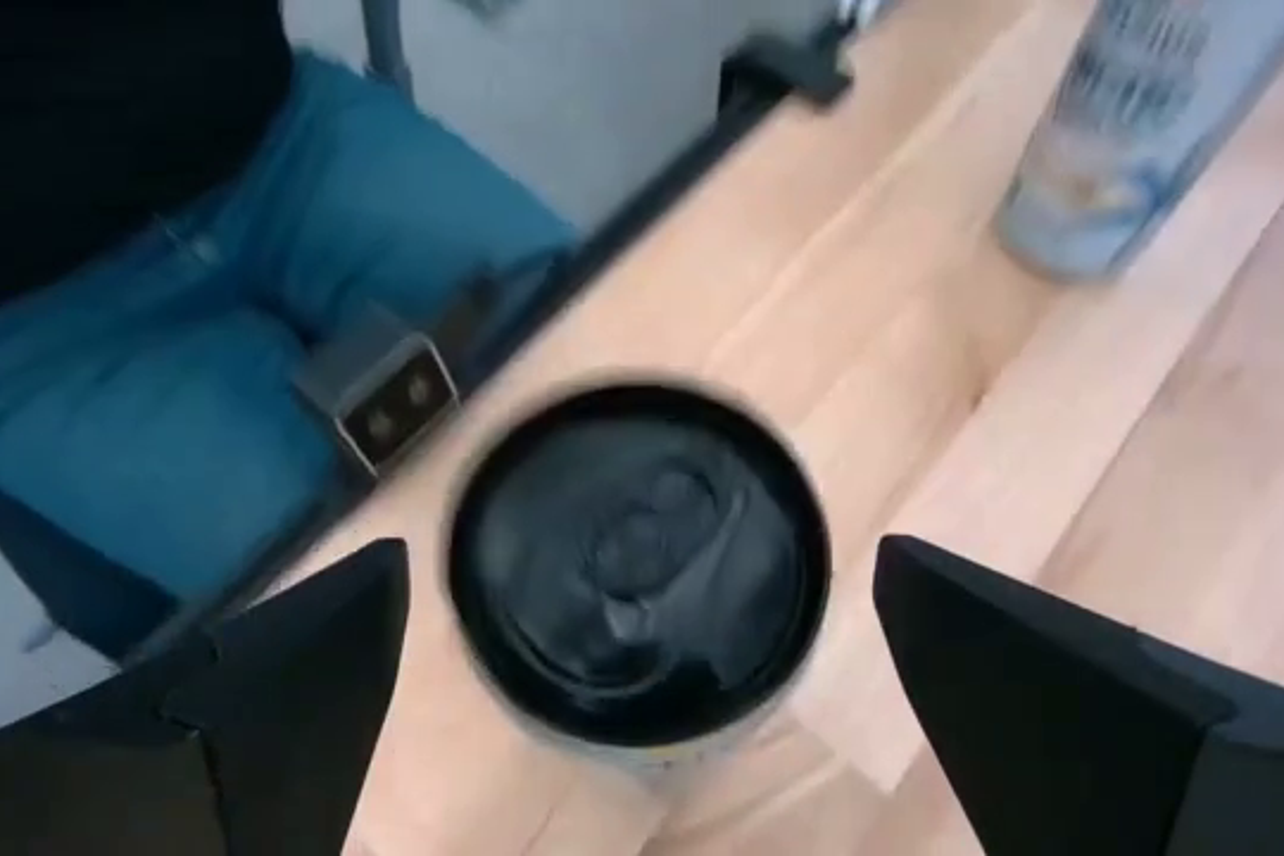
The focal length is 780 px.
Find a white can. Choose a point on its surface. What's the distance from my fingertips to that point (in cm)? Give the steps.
Where the fingertips would meet: at (654, 562), depth ≈ 10.9 cm
White can: at (1180, 58), depth ≈ 22.7 cm
Ahead = object depth − fingertip depth = 22.7 − 10.9 = 11.8 cm
Right of the fingertips ≈ 16.8 cm
Down from the fingertips ≈ -12.9 cm
Distance = √(ahead² + right² + down²) = √(11.8² + 16.8² + (-12.9)²) = 24.2 cm
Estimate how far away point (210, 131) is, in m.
0.458
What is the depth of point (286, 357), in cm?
47.0
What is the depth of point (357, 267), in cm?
48.9
